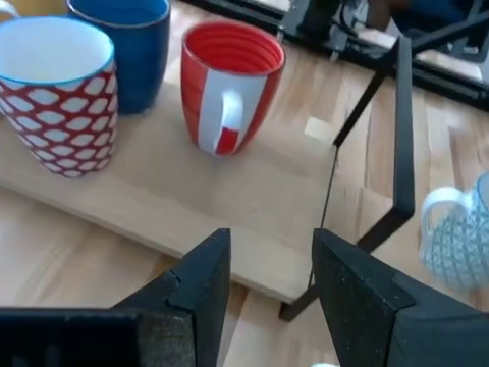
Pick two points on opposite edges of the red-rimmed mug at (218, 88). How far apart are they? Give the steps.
Real size ≈ 8.2 cm
Edges: (181, 88), (276, 88)
Apparent size = 276 - 181 = 95 px
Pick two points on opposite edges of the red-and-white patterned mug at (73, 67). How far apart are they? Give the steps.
Real size ≈ 9.4 cm
Edges: (10, 123), (108, 37)
Apparent size = sqrt((108 - 10)^2 + (123 - 37)^2) = 130 px
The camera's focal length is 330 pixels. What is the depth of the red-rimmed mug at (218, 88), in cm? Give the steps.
Distance = focal length * real size / apparent size = 330 * 8.2 / 95 = 28.5 cm
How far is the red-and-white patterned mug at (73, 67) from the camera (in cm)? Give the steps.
Distance = focal length * real size / apparent size = 330 * 9.4 / 130 = 23.9 cm
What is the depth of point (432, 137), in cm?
52.3
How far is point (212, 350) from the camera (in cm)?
7.6
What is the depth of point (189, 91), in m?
0.28
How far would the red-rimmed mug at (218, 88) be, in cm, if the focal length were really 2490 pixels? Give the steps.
Distance = focal length * real size / apparent size = 2490 * 8.2 / 95 = 214.9 cm
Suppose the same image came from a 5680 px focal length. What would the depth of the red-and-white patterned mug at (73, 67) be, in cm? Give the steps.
Distance = focal length * real size / apparent size = 5680 * 9.4 / 130 = 410.7 cm
